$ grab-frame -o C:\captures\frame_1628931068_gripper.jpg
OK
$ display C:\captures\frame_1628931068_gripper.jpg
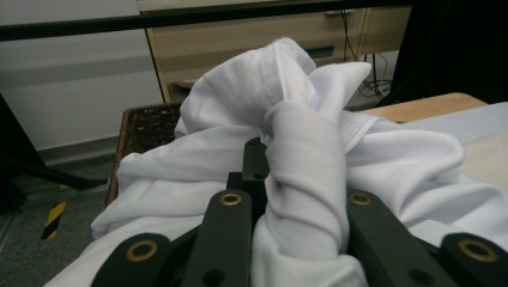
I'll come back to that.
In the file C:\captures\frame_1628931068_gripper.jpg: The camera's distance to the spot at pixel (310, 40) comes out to 4.7 ft.
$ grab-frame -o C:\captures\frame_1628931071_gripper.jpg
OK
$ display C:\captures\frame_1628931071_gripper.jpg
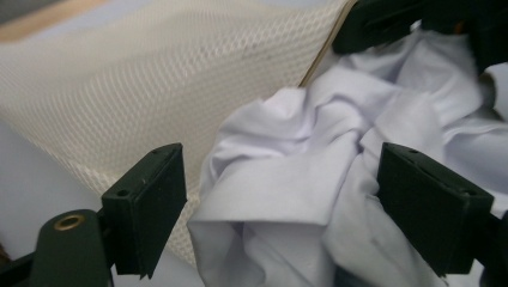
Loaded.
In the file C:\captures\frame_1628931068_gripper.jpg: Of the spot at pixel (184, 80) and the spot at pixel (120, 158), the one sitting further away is the spot at pixel (184, 80).
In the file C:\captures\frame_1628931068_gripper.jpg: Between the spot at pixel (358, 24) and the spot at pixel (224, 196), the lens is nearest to the spot at pixel (224, 196).
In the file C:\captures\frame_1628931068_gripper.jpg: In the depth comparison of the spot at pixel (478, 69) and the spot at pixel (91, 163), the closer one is the spot at pixel (478, 69).
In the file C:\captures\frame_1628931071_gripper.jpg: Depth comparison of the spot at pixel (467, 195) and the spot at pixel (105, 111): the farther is the spot at pixel (105, 111).
